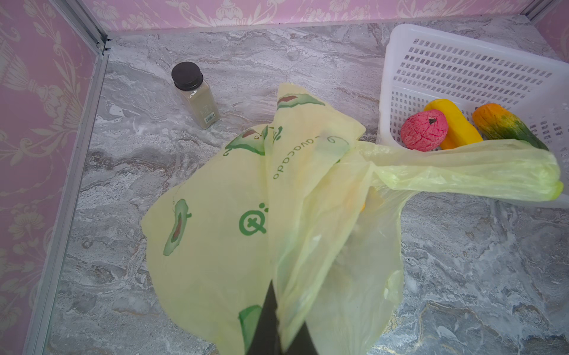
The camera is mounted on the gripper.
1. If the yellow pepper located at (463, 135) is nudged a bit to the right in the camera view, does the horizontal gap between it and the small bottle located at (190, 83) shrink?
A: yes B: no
B
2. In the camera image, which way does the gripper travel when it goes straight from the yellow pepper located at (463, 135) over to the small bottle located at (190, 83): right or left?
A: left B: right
A
